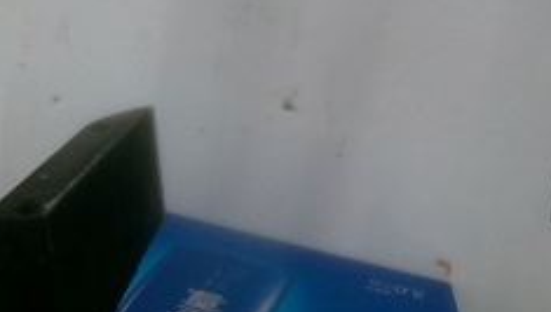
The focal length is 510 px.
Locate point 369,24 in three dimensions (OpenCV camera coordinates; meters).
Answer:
(0.055, -0.076, 0.289)

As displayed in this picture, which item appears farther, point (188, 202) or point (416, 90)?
point (188, 202)

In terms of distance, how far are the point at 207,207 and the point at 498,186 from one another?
17.8 cm

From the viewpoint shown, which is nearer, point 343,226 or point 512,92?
point 512,92

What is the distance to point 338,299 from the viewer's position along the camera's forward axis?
0.260 m

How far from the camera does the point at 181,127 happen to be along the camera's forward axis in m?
0.324

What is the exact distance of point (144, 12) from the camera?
316mm

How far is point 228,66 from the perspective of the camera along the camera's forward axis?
31.1 cm

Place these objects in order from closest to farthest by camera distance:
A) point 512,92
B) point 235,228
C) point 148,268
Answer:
point 148,268, point 512,92, point 235,228

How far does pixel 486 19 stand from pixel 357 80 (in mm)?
80

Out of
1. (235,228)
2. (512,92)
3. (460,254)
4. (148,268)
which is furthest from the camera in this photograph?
(235,228)

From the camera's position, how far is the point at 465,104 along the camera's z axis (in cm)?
28.6

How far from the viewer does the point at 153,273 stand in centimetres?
25.3

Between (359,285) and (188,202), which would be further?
(188,202)

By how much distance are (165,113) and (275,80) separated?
0.243 feet

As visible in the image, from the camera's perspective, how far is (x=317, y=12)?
29.4 centimetres

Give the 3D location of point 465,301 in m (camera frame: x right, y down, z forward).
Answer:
(0.115, 0.088, 0.307)

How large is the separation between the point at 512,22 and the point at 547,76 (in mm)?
36

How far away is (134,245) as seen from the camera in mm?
93

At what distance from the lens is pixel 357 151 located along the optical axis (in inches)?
11.96

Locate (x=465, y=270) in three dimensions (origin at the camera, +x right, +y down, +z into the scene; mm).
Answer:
(114, 69, 304)

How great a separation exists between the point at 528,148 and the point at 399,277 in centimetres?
10.5

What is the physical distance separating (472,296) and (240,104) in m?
0.182
